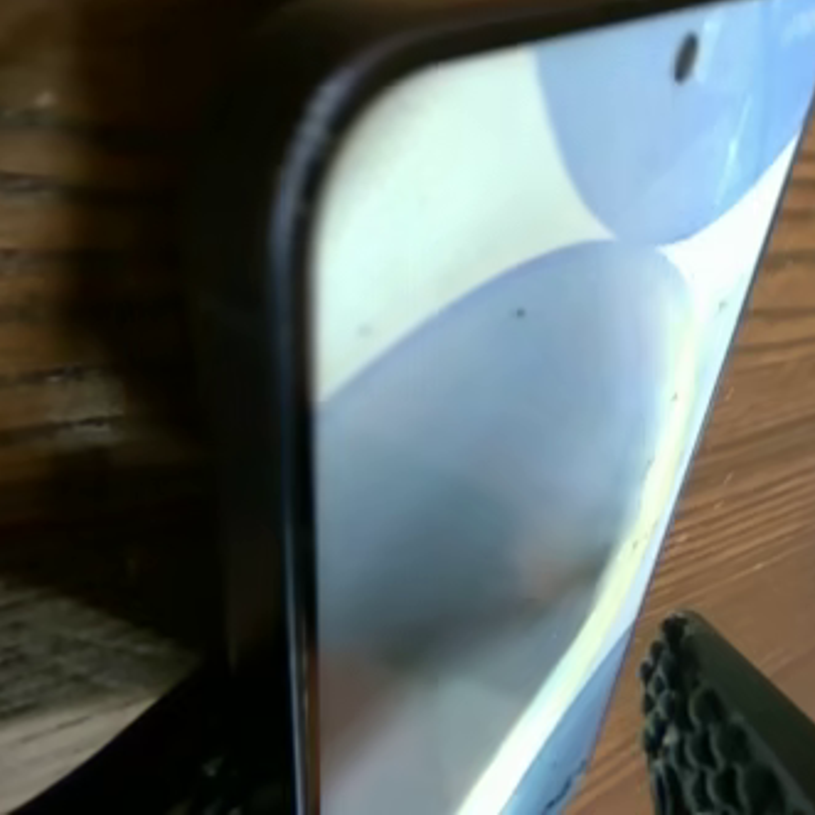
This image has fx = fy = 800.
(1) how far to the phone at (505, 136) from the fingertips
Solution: 64 millimetres
